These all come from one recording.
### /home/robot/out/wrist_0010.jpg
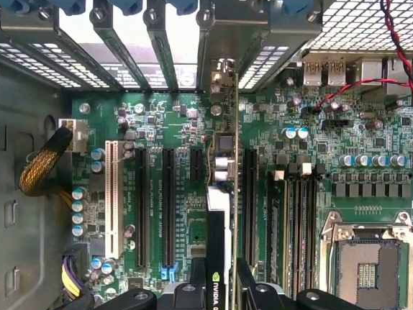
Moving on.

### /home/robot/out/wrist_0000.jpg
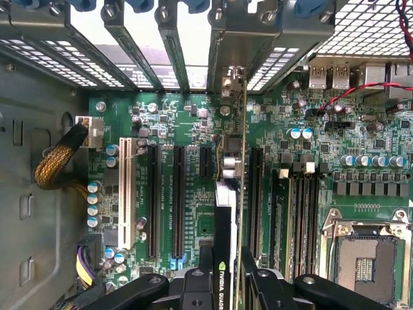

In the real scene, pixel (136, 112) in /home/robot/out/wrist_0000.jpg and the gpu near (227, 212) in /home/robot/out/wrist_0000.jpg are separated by 12 cm, point to point.
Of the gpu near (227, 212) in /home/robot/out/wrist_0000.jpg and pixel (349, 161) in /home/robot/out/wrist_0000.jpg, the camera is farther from pixel (349, 161) in /home/robot/out/wrist_0000.jpg.
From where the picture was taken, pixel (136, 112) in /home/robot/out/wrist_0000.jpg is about 21 cm away.
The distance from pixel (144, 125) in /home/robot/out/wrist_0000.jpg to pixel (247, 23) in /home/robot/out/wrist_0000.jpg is 13 cm.
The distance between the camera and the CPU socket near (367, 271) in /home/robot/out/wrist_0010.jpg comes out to 22 cm.
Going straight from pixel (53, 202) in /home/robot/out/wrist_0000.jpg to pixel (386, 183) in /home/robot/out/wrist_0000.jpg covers 26 cm.
